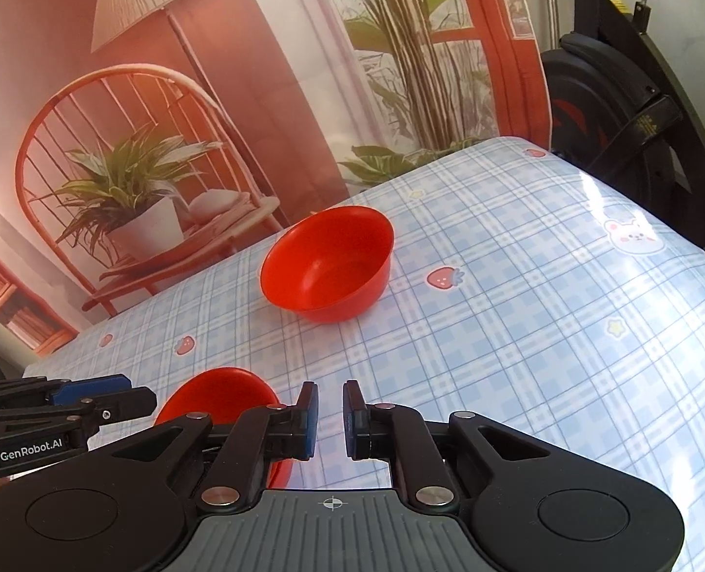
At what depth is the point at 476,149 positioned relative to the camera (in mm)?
410

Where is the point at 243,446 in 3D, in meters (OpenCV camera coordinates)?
(-0.023, 0.034, 0.071)

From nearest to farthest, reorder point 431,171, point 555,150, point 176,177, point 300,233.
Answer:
point 300,233 → point 431,171 → point 176,177 → point 555,150

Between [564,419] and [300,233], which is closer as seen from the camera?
[564,419]

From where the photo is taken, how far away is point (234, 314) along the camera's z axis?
358 millimetres

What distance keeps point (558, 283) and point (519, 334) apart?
0.189 feet

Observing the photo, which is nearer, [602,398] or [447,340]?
[602,398]

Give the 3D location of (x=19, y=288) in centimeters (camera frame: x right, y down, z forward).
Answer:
(-67.7, -0.7, 51.2)

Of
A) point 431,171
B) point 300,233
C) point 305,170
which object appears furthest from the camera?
point 305,170

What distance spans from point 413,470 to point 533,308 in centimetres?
22.2

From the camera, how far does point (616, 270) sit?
0.24 m

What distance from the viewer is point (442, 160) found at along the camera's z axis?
0.42m

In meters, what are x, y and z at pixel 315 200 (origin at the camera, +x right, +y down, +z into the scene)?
(-0.061, -0.143, 0.598)

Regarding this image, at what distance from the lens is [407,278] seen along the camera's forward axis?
0.31 metres

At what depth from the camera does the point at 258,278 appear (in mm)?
385

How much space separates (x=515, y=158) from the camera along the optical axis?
1.220ft

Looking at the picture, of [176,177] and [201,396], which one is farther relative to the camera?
[176,177]

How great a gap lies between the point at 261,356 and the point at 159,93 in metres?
0.39

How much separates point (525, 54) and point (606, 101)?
0.17 m

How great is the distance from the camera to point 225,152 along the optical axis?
497 millimetres

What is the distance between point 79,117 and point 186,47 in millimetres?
188

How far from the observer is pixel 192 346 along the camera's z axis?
349 millimetres

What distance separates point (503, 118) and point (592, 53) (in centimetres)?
21.9
